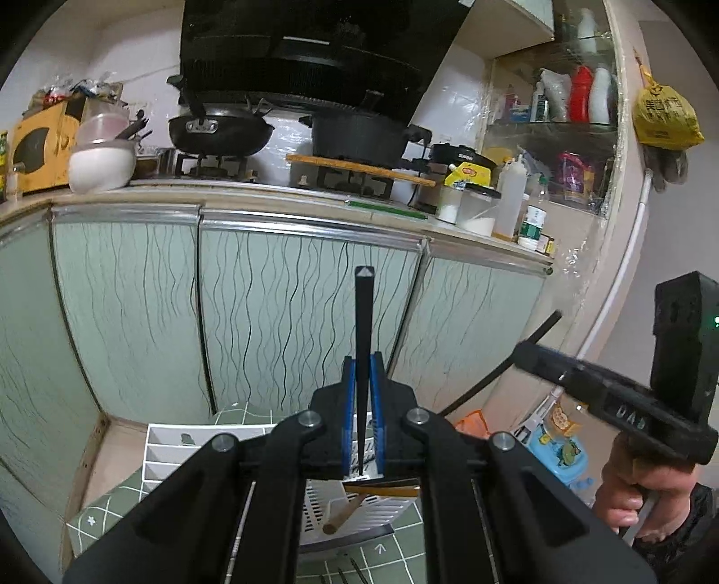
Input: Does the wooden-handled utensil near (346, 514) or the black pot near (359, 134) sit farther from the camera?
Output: the black pot
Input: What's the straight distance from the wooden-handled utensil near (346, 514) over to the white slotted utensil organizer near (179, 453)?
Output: about 14.1 cm
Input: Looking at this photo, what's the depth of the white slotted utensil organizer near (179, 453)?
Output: about 15.1 cm
